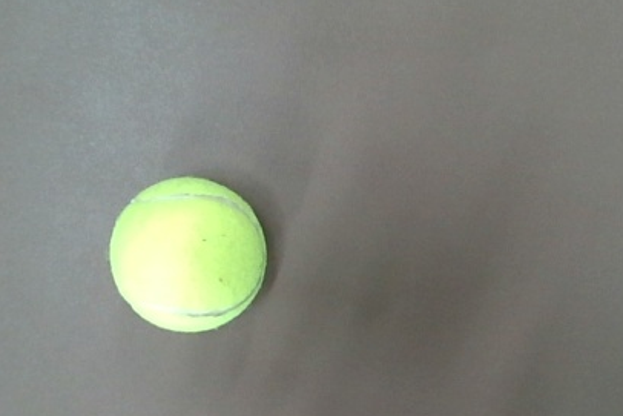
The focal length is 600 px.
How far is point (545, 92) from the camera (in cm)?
29.7
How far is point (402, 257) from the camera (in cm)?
30.3
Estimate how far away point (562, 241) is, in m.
0.313
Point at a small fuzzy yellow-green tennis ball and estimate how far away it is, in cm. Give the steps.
Pixel: (186, 244)
Endpoints: (133, 199), (243, 309)
Span in pixels = √((243 - 133)² + (309 - 199)²) = 156 px
Real span ≈ 6.6 cm
Distance from the camera = focal length · real span / span in pixels = 600 · 6.6 / 156 = 25.4 cm
